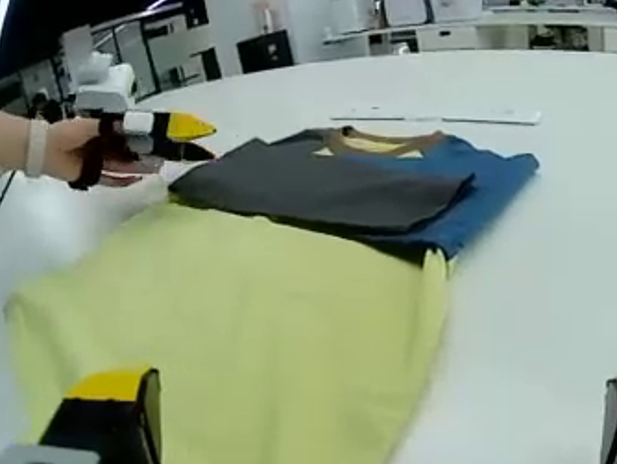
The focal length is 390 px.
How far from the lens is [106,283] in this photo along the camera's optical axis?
295 mm

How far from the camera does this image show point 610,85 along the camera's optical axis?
44.0cm

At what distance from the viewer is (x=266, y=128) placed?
601 mm

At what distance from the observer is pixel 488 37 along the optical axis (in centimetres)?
209.7

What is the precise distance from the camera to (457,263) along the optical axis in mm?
217

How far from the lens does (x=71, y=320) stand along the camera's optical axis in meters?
0.26

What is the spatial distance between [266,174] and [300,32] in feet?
8.73

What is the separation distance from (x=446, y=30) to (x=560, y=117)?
2.03 meters

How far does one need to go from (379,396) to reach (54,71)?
21.383ft

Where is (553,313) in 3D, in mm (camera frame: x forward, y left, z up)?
(161, -117, -43)

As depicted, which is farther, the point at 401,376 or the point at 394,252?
the point at 394,252

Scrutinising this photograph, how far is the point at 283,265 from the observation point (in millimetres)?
257

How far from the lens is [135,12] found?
510.5cm

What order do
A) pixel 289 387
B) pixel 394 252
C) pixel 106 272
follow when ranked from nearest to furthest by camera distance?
pixel 289 387 < pixel 394 252 < pixel 106 272

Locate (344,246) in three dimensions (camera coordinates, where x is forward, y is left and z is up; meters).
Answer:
(0.258, -0.024, -0.010)

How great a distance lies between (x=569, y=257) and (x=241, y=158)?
364 mm

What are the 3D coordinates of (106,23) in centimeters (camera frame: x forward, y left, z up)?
(497.2, 339.2, 314.3)

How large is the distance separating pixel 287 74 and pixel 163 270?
3.128 feet

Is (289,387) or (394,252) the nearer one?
(289,387)

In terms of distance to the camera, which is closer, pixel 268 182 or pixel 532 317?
pixel 532 317

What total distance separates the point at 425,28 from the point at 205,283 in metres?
2.35

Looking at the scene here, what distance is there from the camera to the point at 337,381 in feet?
0.54

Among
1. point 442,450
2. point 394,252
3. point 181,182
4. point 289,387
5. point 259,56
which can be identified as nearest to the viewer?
point 442,450
